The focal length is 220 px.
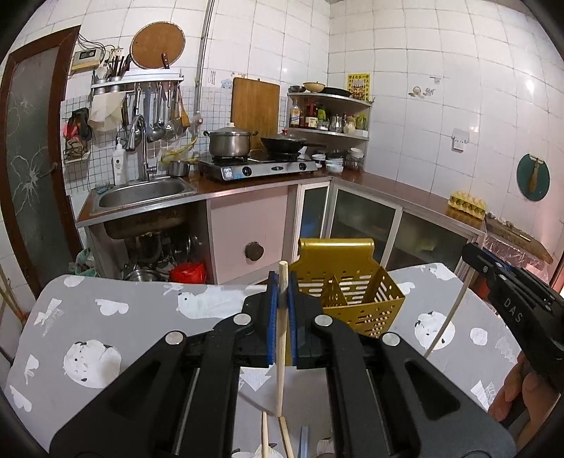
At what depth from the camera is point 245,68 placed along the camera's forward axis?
133.0 cm

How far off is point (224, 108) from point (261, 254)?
41.97 inches

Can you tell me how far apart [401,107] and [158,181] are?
1.888m

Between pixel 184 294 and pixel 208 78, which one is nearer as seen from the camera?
pixel 184 294

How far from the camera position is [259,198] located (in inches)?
47.96

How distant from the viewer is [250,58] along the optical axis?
1.311 meters

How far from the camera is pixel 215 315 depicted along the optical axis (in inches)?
13.11

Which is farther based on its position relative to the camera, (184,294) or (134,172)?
(134,172)

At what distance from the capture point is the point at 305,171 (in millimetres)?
1407

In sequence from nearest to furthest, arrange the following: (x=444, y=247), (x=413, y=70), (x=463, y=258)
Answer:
1. (x=463, y=258)
2. (x=444, y=247)
3. (x=413, y=70)

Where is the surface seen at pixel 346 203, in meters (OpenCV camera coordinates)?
(0.454, -0.148, 1.482)

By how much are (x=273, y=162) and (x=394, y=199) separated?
2.490 feet

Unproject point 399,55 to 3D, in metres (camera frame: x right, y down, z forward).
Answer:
(1.021, -1.467, 1.241)

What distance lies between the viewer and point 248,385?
0.750 ft

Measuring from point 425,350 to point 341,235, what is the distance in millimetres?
1351

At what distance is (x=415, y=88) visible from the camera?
50.17 inches

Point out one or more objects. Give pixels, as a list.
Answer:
- caddy (347, 299)

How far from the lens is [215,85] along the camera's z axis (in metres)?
1.252
